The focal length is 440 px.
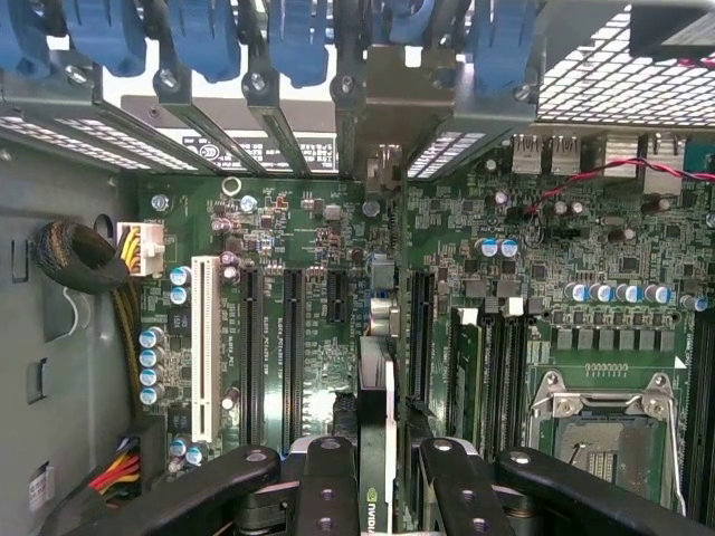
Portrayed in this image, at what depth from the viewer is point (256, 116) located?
4.37 inches

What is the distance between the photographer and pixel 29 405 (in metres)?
0.15

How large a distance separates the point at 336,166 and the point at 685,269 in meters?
0.18

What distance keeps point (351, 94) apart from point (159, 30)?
44 mm

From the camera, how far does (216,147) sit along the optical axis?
15.1 cm

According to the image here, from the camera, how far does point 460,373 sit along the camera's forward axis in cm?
20.6

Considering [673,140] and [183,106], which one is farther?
[673,140]

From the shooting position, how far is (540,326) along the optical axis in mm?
217

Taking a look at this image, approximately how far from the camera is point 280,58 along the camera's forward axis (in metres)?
0.09

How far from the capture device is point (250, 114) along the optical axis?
115 millimetres

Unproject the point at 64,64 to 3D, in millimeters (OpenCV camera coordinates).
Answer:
(-65, -47, 97)

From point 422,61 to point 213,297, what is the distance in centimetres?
14.5

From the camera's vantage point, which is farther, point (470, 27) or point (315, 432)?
point (315, 432)

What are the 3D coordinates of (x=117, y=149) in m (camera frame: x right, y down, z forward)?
(-0.083, -0.043, 0.152)

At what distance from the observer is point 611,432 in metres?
0.22

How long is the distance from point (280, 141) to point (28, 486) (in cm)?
14.6

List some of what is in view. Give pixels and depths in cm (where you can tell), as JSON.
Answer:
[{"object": "motherboard", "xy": [302, 223], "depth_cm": 21.1}, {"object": "gpu", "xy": [377, 379]}]

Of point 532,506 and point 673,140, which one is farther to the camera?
point 673,140
